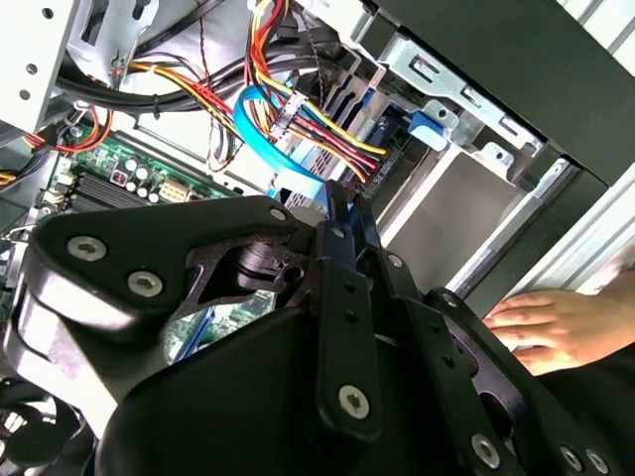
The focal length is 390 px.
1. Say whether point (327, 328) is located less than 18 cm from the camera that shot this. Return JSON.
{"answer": true}
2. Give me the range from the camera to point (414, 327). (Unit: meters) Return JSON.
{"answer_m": 0.091}
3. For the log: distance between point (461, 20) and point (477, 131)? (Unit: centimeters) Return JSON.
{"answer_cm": 5.4}
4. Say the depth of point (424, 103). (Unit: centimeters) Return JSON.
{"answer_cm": 16.2}
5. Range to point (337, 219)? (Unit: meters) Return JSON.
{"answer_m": 0.134}
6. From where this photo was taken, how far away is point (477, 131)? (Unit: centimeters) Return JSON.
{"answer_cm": 17.5}
